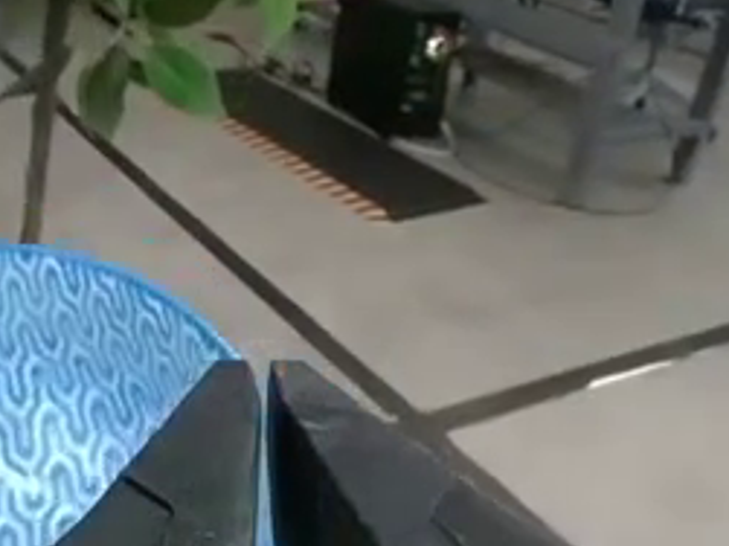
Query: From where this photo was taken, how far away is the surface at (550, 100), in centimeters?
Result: About 408.0 cm.
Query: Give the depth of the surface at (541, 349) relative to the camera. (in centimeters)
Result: 245.9 cm or so.
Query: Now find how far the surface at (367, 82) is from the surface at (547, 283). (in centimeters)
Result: It comes to 128.1 cm.
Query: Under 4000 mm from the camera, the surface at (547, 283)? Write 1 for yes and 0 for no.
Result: 1
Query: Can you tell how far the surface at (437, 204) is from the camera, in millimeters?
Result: The depth is 3158 mm.
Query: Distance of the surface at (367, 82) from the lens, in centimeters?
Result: Estimated at 369.2 cm.
